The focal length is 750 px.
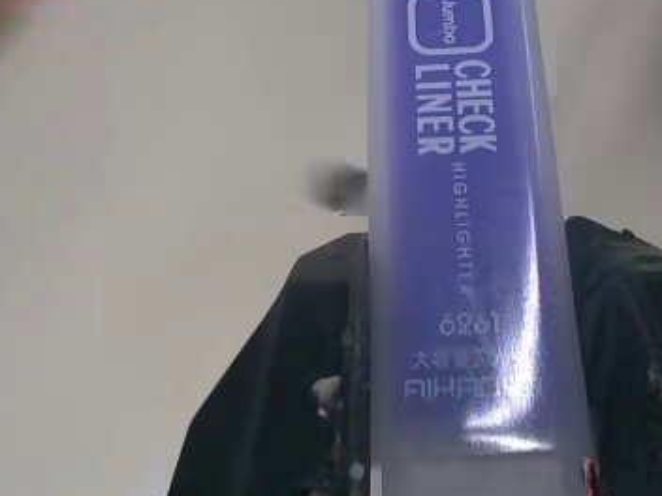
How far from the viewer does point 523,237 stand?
0.089m

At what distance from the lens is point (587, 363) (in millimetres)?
86

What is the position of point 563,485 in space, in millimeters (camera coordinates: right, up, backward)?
(26, -26, -82)

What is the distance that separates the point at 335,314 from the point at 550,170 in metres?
0.037

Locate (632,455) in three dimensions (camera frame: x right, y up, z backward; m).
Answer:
(0.030, -0.021, -0.073)

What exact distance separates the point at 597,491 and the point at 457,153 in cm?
4.4

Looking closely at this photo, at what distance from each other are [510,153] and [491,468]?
0.039 meters

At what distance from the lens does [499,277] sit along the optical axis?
0.088 metres

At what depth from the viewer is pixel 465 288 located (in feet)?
0.289

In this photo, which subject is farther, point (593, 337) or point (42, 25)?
point (42, 25)

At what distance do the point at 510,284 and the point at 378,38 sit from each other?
43mm

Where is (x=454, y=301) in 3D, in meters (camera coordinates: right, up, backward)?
(0.015, -0.006, -0.088)

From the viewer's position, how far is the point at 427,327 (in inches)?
3.44

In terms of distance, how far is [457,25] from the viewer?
0.104m

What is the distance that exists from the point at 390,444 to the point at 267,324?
2.0 centimetres

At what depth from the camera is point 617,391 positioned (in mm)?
76

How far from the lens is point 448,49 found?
4.03 inches

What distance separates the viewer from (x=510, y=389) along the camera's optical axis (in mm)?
83
